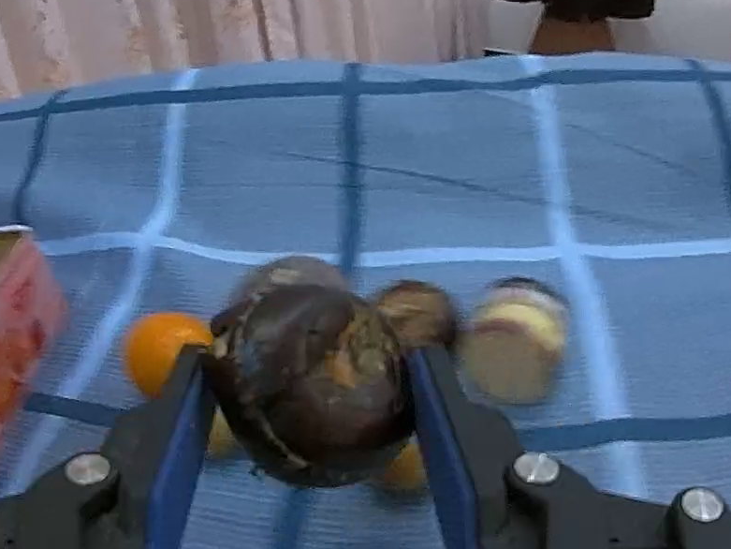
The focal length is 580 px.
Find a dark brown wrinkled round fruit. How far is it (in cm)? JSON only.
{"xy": [306, 376], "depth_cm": 10.3}
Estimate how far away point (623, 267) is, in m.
0.233
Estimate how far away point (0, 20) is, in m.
0.978
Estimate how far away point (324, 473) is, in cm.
10.1
